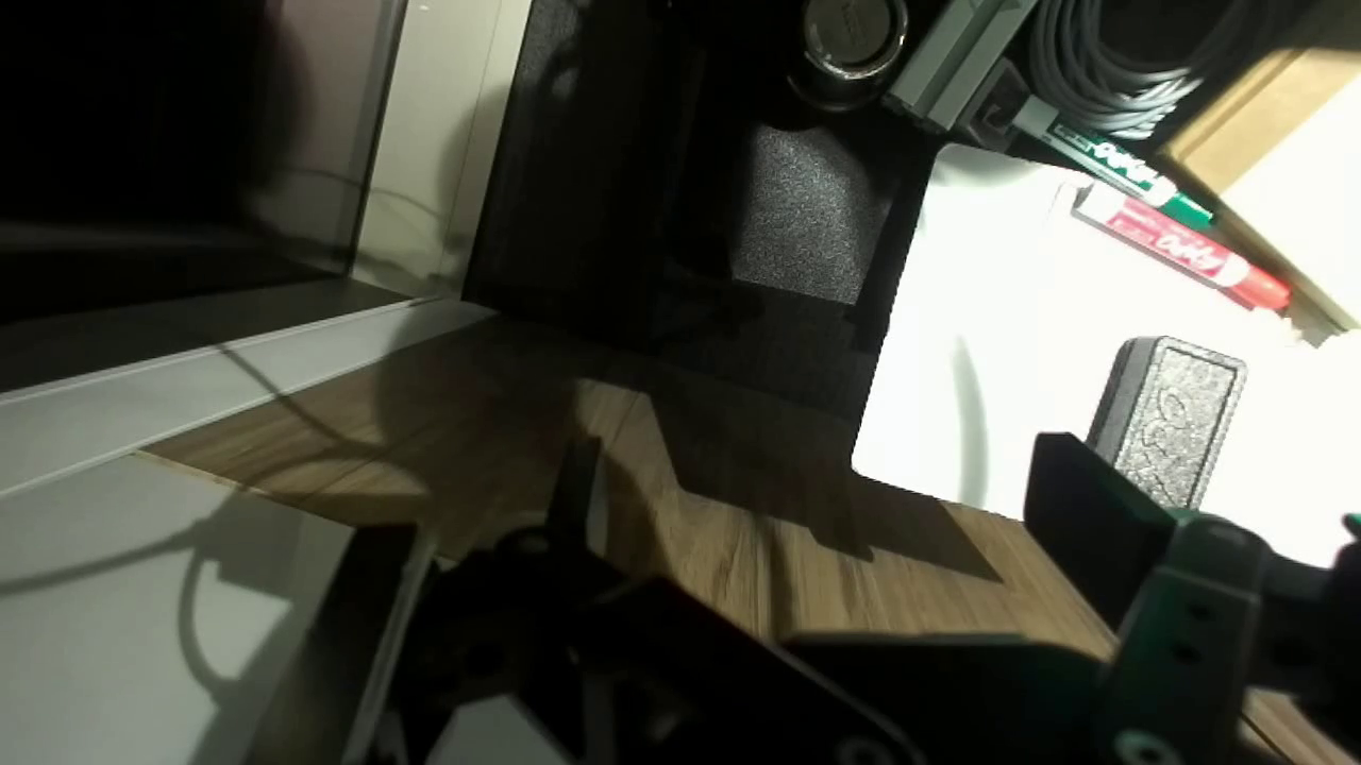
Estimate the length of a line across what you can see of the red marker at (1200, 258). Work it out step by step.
Physical size ≈ 12.5 cm
Opposite edges: (1080, 194), (1287, 305)
Size in pixels = √((1287 - 1080)² + (305 - 194)²) = 235 px
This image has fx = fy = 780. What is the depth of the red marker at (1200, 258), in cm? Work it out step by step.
Distance = focal length × physical size / size in pixels = 780 × 12.5 / 235 = 41.5 cm
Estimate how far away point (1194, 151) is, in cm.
41.4
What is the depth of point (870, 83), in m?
0.45
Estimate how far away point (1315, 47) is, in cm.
40.1
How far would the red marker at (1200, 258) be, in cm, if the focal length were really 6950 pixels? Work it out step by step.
Distance = focal length × physical size / size in pixels = 6950 × 12.5 / 235 = 369.7 cm
